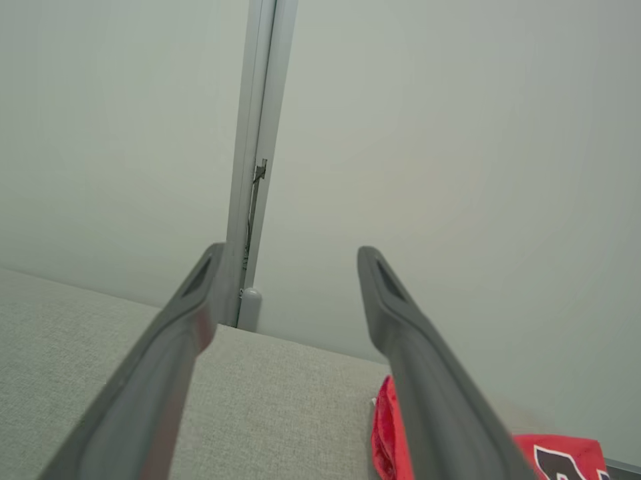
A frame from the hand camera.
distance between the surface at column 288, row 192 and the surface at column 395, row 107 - 9 in
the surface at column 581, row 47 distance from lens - 17 in
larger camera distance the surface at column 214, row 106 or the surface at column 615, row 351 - the surface at column 615, row 351
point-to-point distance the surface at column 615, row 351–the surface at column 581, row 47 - 21 in
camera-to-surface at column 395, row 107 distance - 20 in
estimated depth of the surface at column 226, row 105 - 20 in
